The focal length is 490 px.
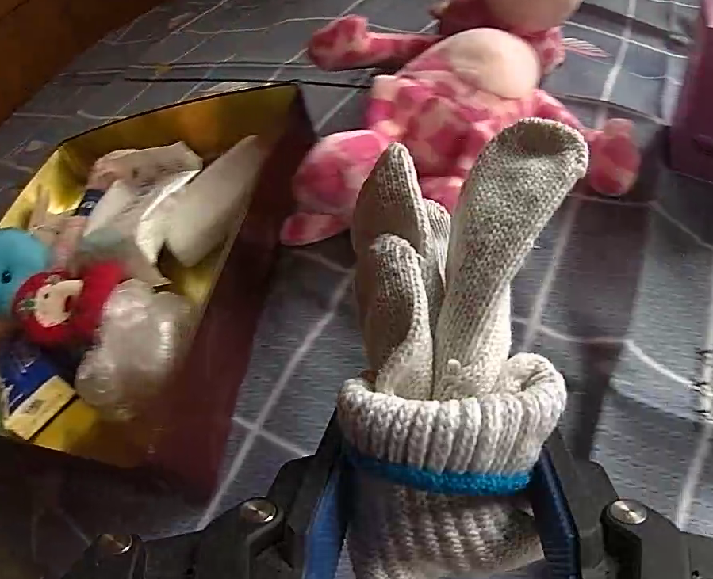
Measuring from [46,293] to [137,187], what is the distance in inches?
3.93

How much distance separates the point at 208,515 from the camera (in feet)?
0.692

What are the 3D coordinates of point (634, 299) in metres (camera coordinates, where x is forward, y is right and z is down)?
(0.224, 0.143, 0.005)

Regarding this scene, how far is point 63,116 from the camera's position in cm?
58.4

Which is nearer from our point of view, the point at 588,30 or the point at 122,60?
the point at 588,30

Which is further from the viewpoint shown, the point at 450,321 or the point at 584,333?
the point at 584,333

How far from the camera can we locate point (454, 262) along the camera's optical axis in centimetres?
10.5

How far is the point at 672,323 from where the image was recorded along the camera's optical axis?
213 mm

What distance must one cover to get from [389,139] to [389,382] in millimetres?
163

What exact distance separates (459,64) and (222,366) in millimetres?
197

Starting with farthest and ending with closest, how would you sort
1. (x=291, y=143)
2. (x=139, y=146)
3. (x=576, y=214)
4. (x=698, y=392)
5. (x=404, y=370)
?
1. (x=139, y=146)
2. (x=291, y=143)
3. (x=576, y=214)
4. (x=698, y=392)
5. (x=404, y=370)

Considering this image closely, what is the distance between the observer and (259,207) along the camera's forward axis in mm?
263

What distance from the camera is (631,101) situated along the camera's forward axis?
32.1cm

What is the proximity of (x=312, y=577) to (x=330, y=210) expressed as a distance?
6.93 inches

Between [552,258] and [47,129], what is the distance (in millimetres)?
681

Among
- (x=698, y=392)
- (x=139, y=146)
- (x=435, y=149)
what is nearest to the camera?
(x=698, y=392)

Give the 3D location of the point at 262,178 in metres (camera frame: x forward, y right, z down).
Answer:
(0.266, -0.054, -0.061)

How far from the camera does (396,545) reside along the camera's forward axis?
0.092m

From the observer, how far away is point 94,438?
248 millimetres

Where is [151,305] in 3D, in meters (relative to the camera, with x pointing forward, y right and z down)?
(0.243, -0.109, 0.008)

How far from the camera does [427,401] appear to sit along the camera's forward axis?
9.1 cm

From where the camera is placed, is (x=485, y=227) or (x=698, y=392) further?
(x=698, y=392)

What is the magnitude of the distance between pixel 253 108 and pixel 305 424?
0.243 metres
